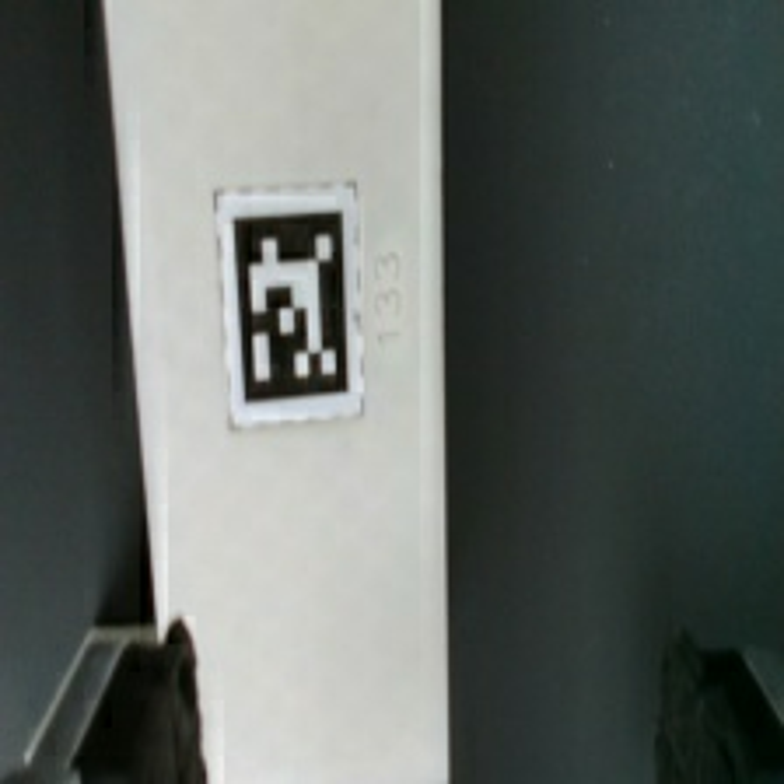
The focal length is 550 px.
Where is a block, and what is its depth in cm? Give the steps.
Location: (299, 421)
Endpoints: (143, 393), (440, 389)
Size in the image = sqrt((440 - 143)^2 + (393 - 389)^2) = 297 px
True size: about 5.6 cm
Distance = focal length * true size / size in the image = 550 * 5.6 / 297 = 10.4 cm
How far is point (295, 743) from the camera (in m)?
0.12
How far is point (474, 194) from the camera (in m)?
0.14
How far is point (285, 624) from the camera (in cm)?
11.1
